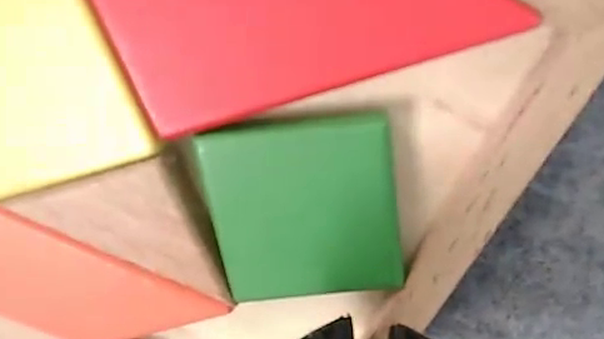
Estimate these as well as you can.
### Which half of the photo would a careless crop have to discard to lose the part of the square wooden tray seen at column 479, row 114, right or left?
right

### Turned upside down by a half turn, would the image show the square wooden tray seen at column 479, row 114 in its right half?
no

